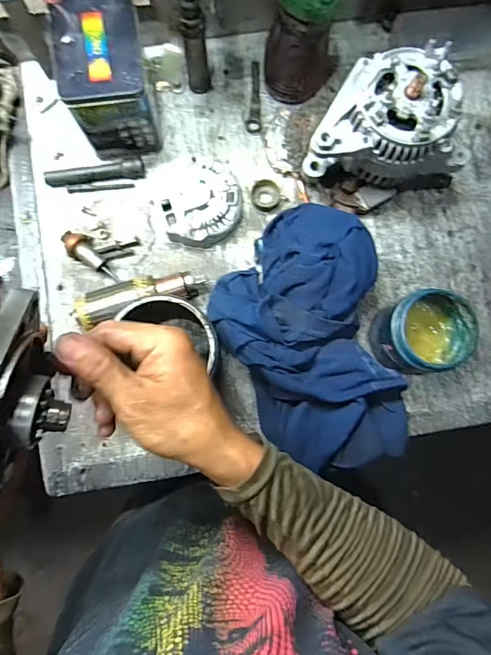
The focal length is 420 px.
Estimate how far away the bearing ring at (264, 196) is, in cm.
55.8
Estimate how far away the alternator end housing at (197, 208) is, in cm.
54.3
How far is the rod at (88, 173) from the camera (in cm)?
54.8
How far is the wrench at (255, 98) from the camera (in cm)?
57.3
